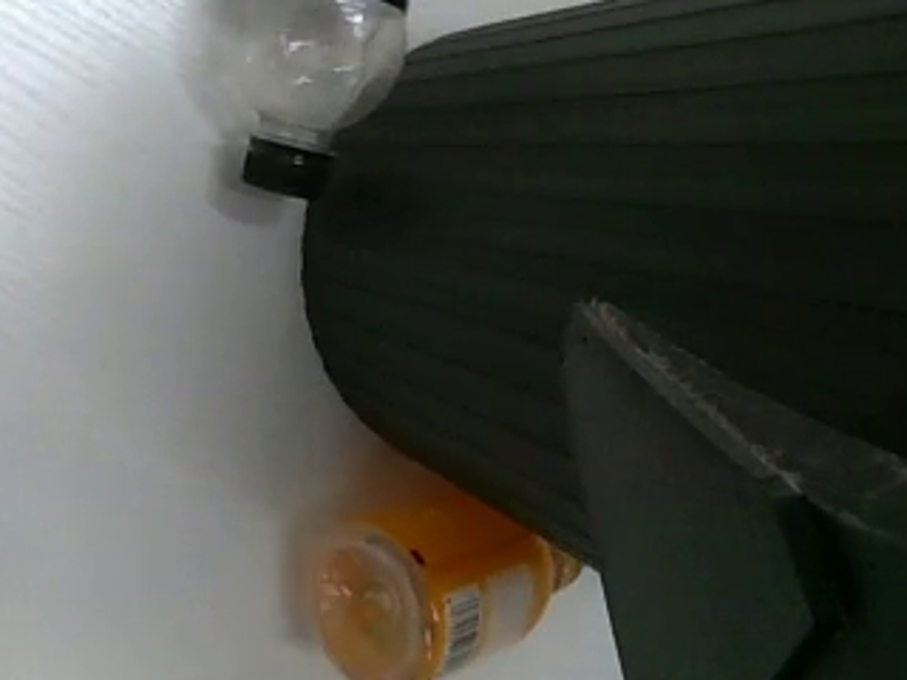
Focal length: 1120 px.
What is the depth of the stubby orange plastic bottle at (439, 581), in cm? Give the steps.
Physical span ~ 5.8 cm
Endpoints: (402, 505), (476, 658)
Span in pixels = sqrt((476 - 402)**2 + (658 - 505)**2) = 170 px
Depth = focal length * physical span / span in pixels = 1120 * 5.8 / 170 = 38.2 cm
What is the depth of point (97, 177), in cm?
38.4
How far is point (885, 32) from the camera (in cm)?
22.4
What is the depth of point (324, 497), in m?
0.439
